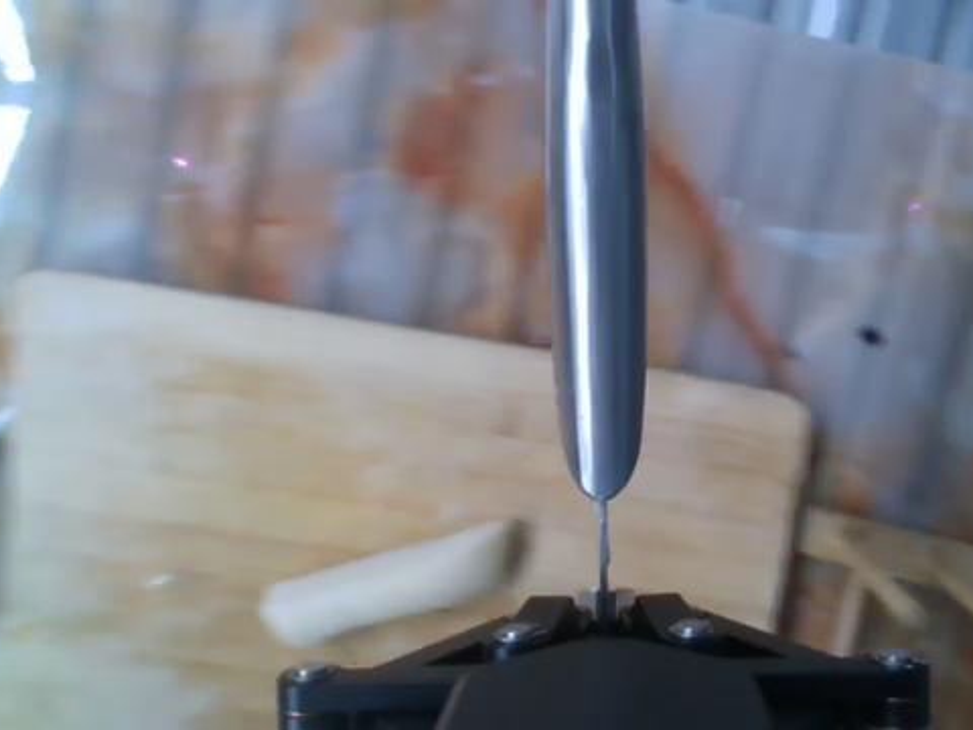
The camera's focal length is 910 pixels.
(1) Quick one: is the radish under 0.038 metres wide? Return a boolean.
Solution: true
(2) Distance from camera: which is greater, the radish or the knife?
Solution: the radish
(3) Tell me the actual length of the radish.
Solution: 0.114 metres
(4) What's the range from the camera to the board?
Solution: 0.388 metres
